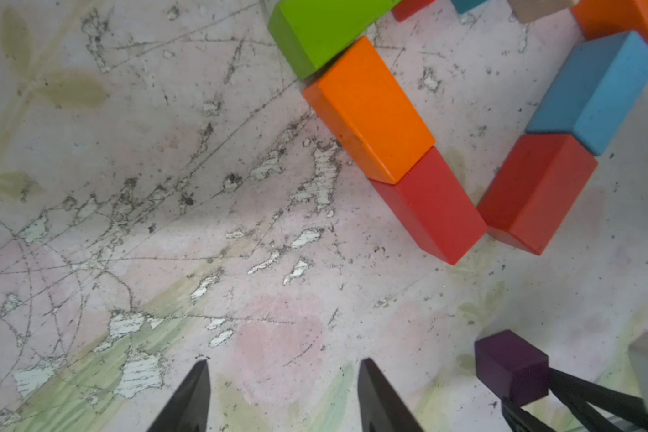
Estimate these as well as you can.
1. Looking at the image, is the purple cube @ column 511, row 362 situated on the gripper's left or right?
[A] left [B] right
B
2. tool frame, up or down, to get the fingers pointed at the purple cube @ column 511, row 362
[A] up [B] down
B
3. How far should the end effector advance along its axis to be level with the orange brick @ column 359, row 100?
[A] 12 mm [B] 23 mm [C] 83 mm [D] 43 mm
C
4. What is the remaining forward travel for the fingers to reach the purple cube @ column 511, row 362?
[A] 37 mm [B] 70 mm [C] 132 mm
B
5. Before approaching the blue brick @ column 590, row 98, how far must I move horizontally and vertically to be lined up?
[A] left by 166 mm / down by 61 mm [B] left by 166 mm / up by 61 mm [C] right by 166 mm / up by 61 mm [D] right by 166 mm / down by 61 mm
C
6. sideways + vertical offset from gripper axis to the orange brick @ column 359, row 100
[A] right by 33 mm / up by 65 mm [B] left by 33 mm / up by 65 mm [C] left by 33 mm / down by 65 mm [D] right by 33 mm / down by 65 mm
A
